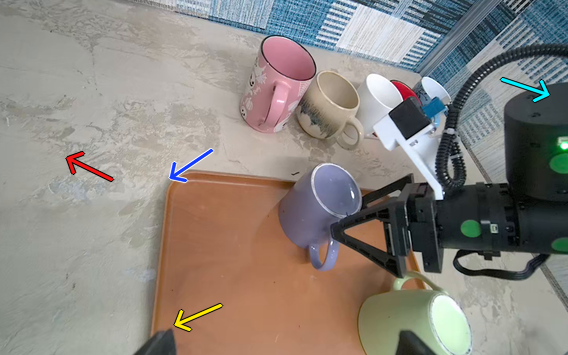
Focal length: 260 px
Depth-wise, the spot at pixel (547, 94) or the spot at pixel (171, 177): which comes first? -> the spot at pixel (547, 94)
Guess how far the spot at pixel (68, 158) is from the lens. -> 12.0 inches
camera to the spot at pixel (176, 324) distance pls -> 10.6 inches
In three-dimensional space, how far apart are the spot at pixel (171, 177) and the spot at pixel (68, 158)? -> 4.4 inches
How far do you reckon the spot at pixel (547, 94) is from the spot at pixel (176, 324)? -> 14.4 inches
